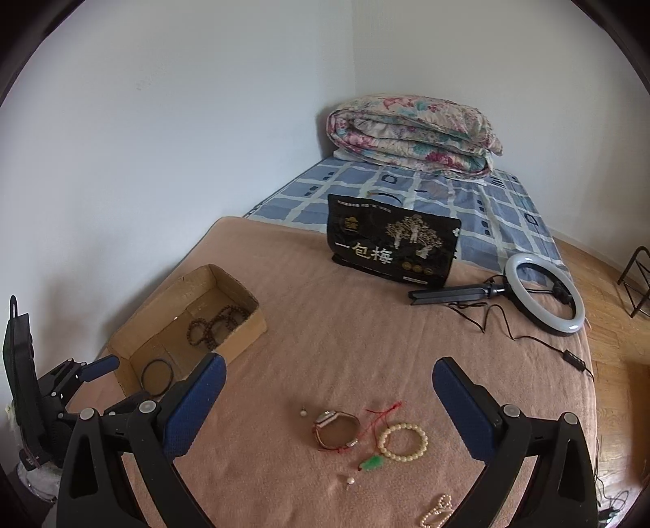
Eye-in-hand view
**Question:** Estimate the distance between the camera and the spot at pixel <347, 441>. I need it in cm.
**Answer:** 27.3

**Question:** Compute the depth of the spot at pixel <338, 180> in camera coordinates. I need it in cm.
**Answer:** 86.5

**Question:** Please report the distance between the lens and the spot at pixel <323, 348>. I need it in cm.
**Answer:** 37.9

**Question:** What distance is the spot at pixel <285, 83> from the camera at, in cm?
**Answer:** 66.3

